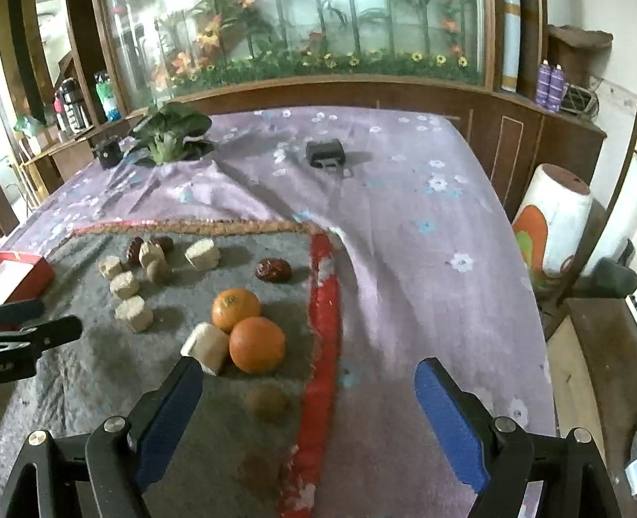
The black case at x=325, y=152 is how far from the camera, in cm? roughly 38.5 cm
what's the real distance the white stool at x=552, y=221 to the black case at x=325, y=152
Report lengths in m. roughly 0.983 m
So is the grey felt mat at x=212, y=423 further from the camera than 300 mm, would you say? no
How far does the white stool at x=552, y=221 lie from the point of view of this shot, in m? roughly 0.873 m
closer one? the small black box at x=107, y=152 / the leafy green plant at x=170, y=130 the leafy green plant
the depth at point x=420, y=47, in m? roughly 1.034 m
